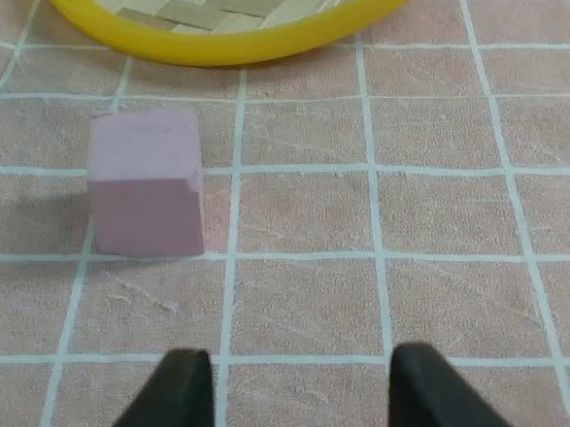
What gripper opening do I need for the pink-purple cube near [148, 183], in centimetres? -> 3.5 cm
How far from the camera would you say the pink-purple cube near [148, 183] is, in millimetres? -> 268 mm
